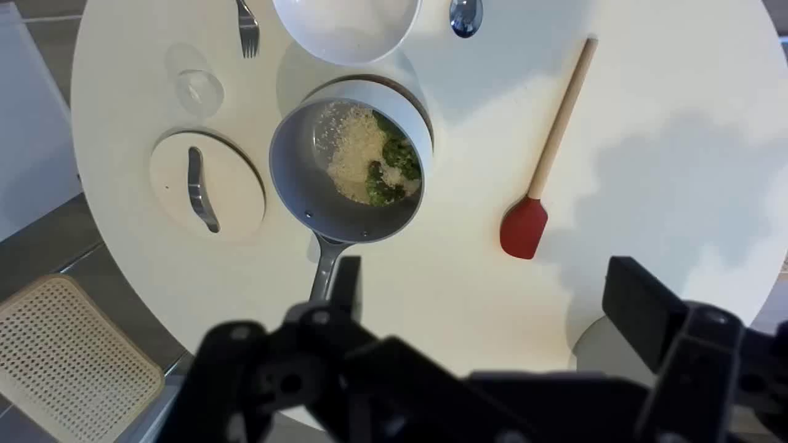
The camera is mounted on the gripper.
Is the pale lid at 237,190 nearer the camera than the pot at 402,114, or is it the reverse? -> pot
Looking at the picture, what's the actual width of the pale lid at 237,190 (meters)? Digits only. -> 0.201
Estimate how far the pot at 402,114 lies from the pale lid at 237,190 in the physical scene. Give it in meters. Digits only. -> 0.339
